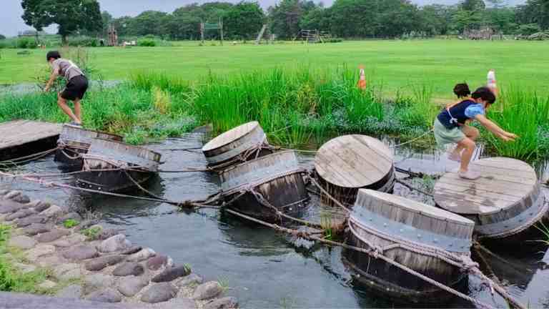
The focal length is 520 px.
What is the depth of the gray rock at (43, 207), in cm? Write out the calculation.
Edge pixels: (35, 210), (48, 202)
Real size: about 18.0 cm
Apparent size = sqrt((48 - 35)^2 + (210 - 202)^2) = 15 px
Depth = focal length * real size / apparent size = 520 * 18.0 / 15 = 624.0 cm
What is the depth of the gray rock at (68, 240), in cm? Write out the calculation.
Edge pixels: (54, 245), (85, 236)
Real size: about 30.9 cm
Apparent size = sqrt((85 - 54)^2 + (245 - 236)^2) = 32 px
Depth = focal length * real size / apparent size = 520 * 30.9 / 32 = 502.1 cm
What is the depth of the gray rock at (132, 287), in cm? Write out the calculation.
Edge pixels: (117, 284), (147, 284)
Real size: about 23.8 cm
Apparent size = 147 - 117 = 30 px
Depth = focal length * real size / apparent size = 520 * 23.8 / 30 = 412.5 cm
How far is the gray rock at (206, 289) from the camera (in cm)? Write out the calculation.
Edge pixels: (192, 297), (222, 286)
Real size: about 24.8 cm
Apparent size = sqrt((222 - 192)^2 + (297 - 286)^2) = 32 px
Depth = focal length * real size / apparent size = 520 * 24.8 / 32 = 403.0 cm
